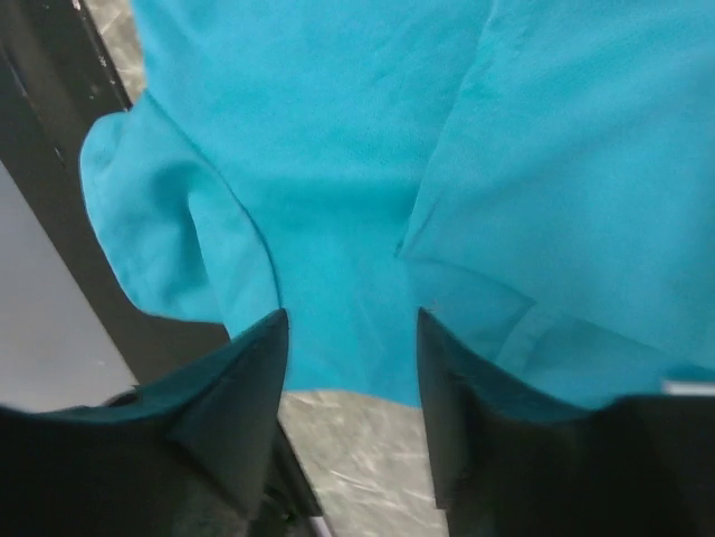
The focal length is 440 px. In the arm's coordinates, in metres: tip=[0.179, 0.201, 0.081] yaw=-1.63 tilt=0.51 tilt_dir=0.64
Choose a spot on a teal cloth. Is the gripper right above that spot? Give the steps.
Teal cloth: pixel (495, 165)
Spot straight below the gripper: (405, 240)
Error right in the picture ≈ 0.036 m
Error up in the picture ≈ 0.040 m
Picture right, in the arm's axes = (cos(yaw), sin(yaw)) = (cos(-1.63), sin(-1.63)) = (-0.059, -0.998)
Picture up, in the arm's axes = (-sin(yaw), cos(yaw)) = (0.998, -0.059)
Move = error right × picture right + error up × picture up = 0.036 × (-0.059, -0.998) + 0.040 × (0.998, -0.059) = (0.038, -0.038) m
New position = tip + move = (0.179, 0.201) + (0.038, -0.038) = (0.217, 0.163) m
Length of the move = √(0.038² + (-0.038)²) = 0.054 m
Lined up (within 0.02 m)? 0.054 ≥ 0.02, so no
